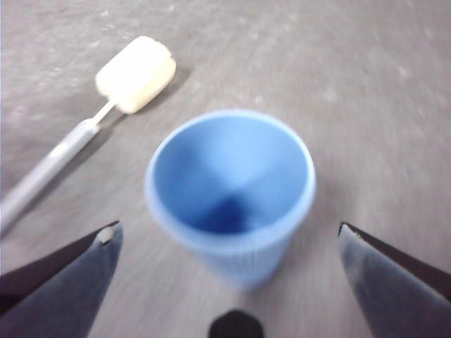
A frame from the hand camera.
<question>The grey handle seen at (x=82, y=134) sideways from the fingers: how far?</question>
<answer>left 14.0 cm</answer>
<question>gripper axis vs the blue cup: inside 4.1 cm? Reply YES or NO.</question>
<answer>YES</answer>
<question>Tell me the distance from the viewpoint to the blue cup.</question>
<answer>about 21.7 cm</answer>
<question>Question for the scene: gripper goes 32 cm ahead in its facing direction — is the grey handle still beyond it? Reply YES or NO.</question>
<answer>NO</answer>
